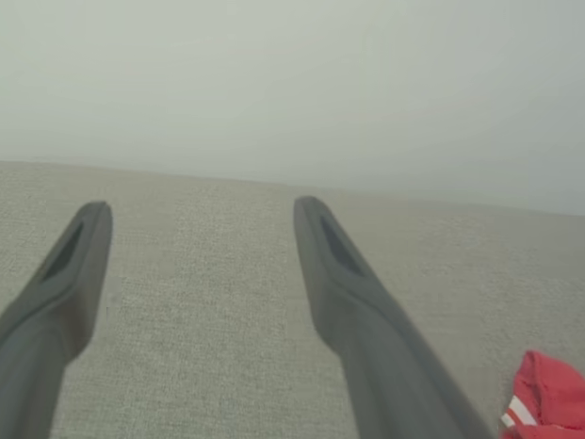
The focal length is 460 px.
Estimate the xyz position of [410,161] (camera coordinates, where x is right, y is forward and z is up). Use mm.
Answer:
(158, 657, 81)

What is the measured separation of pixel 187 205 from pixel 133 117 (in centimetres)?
26.0

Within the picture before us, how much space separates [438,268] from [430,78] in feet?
1.030

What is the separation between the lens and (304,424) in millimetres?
244

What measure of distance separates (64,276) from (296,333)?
229 mm

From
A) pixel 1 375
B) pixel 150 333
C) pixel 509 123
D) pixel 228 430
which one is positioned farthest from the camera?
pixel 509 123

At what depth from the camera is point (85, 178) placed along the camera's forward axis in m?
0.433

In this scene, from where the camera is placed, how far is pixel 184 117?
602 millimetres

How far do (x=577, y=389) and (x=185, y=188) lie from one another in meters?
0.327

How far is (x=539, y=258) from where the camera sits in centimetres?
40.9

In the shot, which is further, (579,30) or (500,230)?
(579,30)

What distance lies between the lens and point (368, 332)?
74 millimetres

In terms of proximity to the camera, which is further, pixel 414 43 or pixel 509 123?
pixel 509 123

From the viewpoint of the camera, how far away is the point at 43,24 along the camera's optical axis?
52.2 cm

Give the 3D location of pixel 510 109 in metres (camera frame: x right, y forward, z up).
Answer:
(0.278, 0.627, 0.143)

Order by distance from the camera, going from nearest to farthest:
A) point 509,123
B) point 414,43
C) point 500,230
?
point 500,230, point 414,43, point 509,123

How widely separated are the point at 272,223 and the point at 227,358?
0.152m

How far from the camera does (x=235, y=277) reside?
12.94 inches

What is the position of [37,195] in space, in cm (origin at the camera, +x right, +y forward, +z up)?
(-23.0, 38.9, 2.1)

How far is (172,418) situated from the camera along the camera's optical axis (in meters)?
0.233

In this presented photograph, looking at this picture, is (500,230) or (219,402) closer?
(219,402)

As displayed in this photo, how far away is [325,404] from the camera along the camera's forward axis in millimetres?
255

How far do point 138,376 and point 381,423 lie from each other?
213 mm
